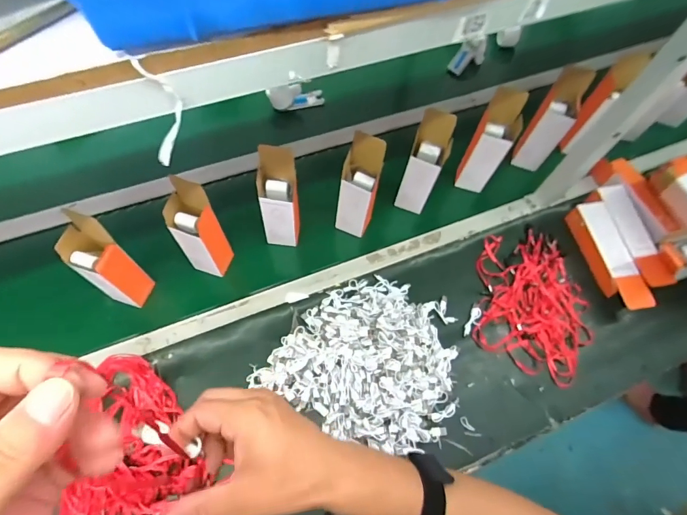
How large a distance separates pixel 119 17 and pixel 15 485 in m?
0.28

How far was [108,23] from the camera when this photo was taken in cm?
27.1

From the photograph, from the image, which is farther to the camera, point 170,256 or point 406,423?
point 170,256

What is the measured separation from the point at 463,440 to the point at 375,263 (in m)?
0.38

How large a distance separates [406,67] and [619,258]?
84.4cm

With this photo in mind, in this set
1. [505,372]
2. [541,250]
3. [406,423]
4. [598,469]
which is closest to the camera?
[406,423]

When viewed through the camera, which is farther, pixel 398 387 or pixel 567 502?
pixel 567 502

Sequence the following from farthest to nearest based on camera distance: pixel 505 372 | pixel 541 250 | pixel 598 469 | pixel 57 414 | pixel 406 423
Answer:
1. pixel 598 469
2. pixel 541 250
3. pixel 505 372
4. pixel 406 423
5. pixel 57 414

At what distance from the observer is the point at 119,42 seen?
283 millimetres

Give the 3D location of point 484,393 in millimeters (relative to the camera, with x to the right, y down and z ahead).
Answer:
(277, 267, 768)

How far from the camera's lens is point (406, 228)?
1011mm

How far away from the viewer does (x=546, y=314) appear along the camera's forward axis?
789 millimetres

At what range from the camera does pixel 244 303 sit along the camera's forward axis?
79.1 cm

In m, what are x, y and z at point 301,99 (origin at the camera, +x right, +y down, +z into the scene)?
(-0.109, -0.407, 1.003)

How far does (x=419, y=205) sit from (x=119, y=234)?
674 millimetres

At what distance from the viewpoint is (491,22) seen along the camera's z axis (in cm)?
40.7

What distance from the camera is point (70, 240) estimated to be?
62.4 cm

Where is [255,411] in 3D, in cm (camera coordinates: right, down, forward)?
(-6.5, 11.5, 29.0)

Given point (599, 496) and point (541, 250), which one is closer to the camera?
point (541, 250)

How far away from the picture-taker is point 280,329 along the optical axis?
0.76 meters

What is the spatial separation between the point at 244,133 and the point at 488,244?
27.34 inches

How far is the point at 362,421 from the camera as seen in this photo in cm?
65.3

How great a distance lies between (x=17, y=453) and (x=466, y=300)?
765mm
